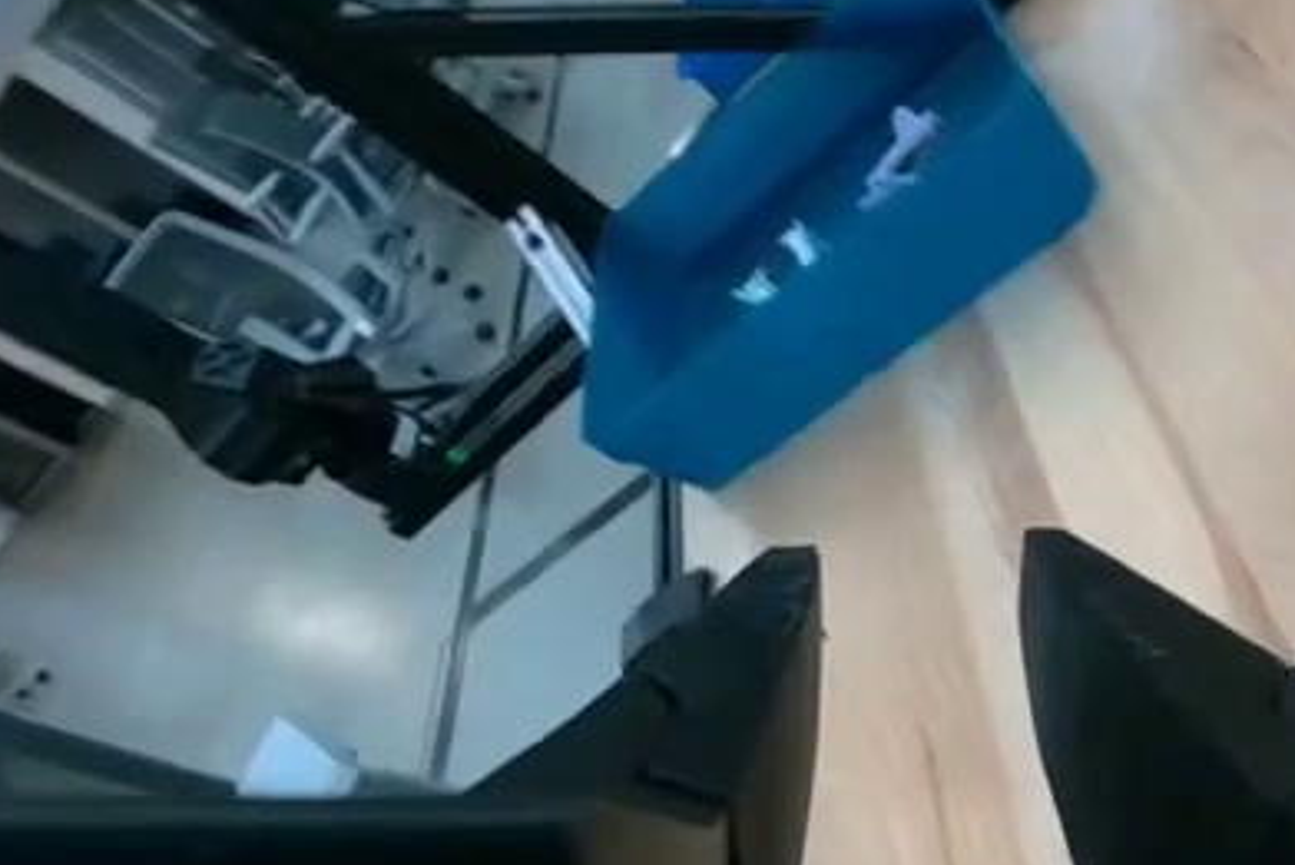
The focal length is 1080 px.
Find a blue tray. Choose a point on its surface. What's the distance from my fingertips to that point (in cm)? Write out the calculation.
Where the fingertips would meet: at (915, 576), depth: about 10.9 cm
Blue tray: at (723, 369), depth: about 46.3 cm
Forward = object depth - fingertip depth = 46.3 - 10.9 = 35.4 cm
Right of the fingertips: about -4.8 cm
Down from the fingertips: about -2.9 cm
Distance = sqrt(forward^2 + right^2 + down^2) = sqrt(35.4^2 + (-4.8)^2 + (-2.9)^2) = 35.8 cm
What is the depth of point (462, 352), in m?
3.51
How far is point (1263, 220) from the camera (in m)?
0.37
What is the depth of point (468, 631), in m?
2.51
